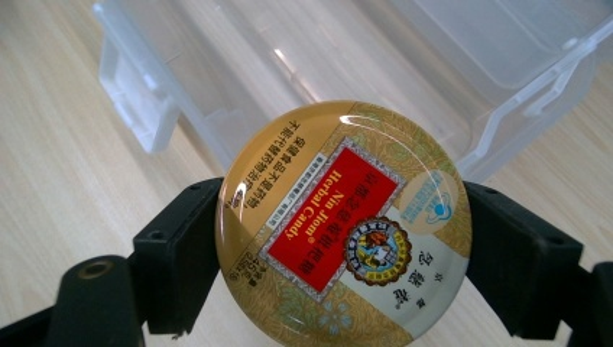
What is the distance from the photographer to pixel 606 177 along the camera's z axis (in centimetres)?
25.5

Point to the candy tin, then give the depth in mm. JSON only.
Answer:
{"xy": [344, 223], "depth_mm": 73}

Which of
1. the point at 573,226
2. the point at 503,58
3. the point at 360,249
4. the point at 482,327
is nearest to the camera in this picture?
the point at 360,249

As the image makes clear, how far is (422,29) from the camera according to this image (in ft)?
0.937

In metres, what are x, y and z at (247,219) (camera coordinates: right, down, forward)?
(-0.014, 0.011, 0.074)

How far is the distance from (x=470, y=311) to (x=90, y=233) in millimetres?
284

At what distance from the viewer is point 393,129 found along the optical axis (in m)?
0.076

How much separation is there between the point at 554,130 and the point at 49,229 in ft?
1.340

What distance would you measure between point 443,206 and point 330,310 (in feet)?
0.117

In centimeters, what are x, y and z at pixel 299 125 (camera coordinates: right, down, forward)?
(-0.1, -1.2, 7.7)

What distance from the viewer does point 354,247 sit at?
0.239 feet

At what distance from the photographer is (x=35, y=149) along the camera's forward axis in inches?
9.70

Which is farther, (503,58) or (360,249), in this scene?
(503,58)

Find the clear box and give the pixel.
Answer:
(304, 71)

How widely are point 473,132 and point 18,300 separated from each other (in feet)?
1.196

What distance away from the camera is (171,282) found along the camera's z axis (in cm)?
6.3

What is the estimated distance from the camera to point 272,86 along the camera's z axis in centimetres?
26.7

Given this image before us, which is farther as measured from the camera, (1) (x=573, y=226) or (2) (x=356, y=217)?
(1) (x=573, y=226)

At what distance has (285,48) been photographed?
277 mm
